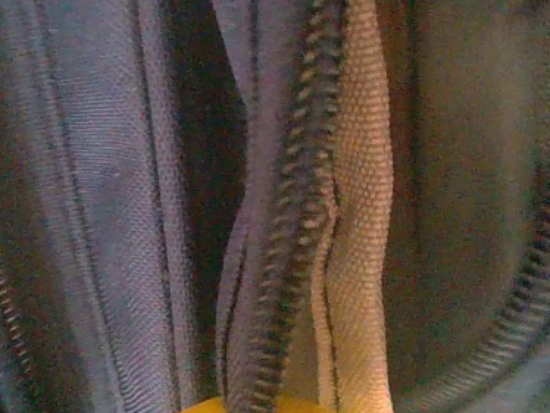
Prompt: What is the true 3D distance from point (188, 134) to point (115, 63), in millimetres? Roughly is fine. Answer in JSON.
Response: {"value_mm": 16}

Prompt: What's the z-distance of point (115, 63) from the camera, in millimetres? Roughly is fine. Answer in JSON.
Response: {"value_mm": 91}

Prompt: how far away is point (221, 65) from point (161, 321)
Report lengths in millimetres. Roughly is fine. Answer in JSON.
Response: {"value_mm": 45}

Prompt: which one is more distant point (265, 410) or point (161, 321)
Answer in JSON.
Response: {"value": "point (161, 321)"}

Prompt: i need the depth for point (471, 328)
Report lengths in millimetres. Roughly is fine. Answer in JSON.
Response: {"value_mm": 91}

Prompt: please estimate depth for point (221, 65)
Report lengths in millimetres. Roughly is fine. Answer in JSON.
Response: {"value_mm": 92}

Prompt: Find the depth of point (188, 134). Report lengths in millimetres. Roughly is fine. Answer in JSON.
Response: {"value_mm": 93}

